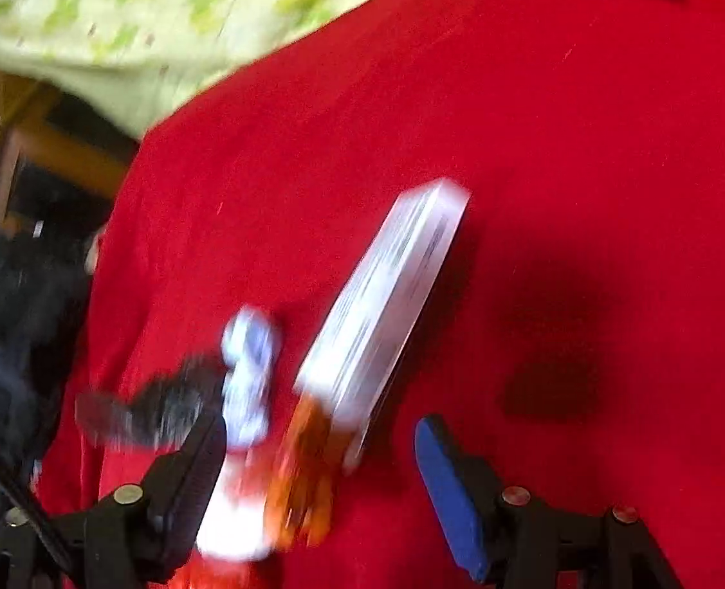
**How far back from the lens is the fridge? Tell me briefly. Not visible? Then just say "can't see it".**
can't see it

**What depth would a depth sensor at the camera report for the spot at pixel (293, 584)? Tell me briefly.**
16.3 cm or so.

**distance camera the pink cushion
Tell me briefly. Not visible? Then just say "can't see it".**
can't see it

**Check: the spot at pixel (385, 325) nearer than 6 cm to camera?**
no

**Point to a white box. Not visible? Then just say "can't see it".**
(387, 308)

